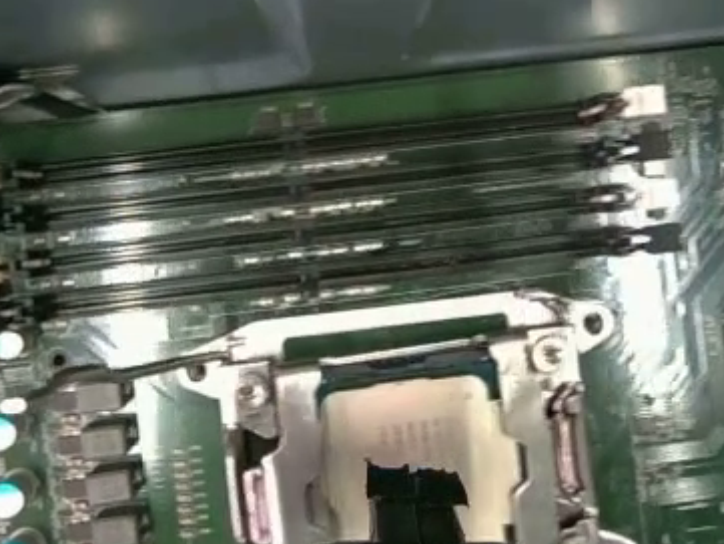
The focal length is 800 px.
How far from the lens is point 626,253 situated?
191 millimetres

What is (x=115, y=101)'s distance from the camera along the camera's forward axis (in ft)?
0.61

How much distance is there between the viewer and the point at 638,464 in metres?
0.20

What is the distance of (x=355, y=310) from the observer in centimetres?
18.9

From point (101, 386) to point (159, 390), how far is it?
1.4cm

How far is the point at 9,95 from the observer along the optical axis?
6.55 inches

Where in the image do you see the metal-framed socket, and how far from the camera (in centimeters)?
(251, 414), 18.7 centimeters

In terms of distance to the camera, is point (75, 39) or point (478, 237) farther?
point (478, 237)

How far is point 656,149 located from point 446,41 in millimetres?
53

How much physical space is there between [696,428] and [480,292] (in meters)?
0.06

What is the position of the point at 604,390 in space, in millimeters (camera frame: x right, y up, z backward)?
(58, -28, -194)

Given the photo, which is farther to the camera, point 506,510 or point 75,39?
point 506,510

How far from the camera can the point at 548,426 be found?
0.19 metres

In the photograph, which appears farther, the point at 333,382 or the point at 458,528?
the point at 333,382

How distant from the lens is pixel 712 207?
0.629 ft

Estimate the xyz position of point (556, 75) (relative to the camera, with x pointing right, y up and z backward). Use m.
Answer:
(0.046, 0.047, -0.186)

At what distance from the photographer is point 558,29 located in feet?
0.54
